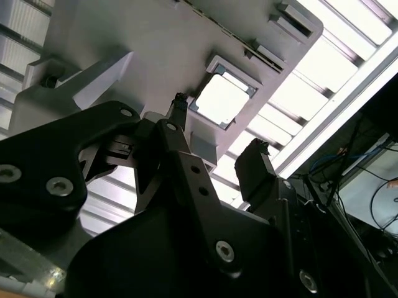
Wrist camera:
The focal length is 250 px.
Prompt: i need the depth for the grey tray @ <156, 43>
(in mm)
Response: 233mm.

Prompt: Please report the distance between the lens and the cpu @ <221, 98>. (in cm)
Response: 24.6cm.

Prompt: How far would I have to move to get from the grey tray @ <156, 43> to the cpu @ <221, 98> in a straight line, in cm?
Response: 8.1cm.

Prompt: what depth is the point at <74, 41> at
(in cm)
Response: 23.3cm.

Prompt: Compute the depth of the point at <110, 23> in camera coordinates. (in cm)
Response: 22.5cm.

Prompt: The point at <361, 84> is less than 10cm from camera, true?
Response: No.

